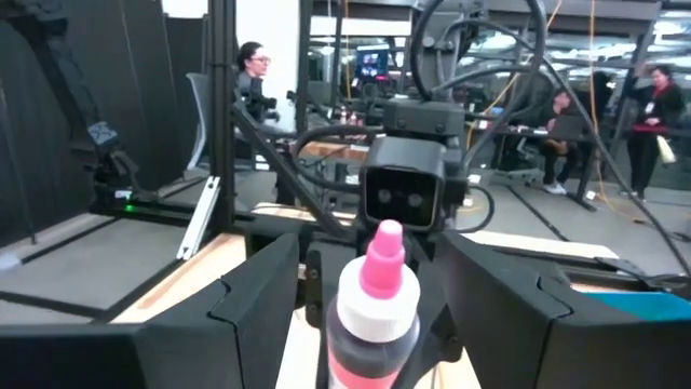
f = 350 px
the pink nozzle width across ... 1.1cm
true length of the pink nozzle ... 2.5cm
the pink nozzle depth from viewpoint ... 10.5cm
